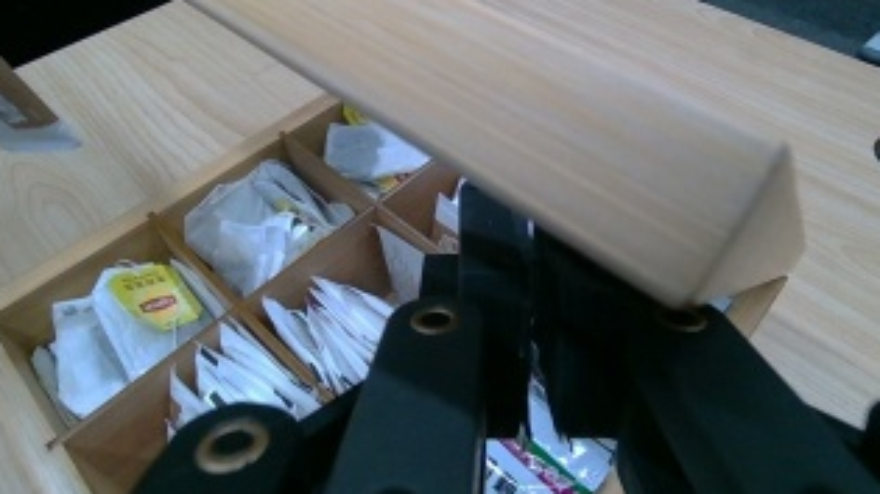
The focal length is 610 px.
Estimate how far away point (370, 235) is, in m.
0.262
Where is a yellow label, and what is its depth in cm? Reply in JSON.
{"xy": [149, 288], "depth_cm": 24.8}
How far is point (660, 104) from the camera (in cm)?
6.0
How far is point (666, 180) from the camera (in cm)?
5.9
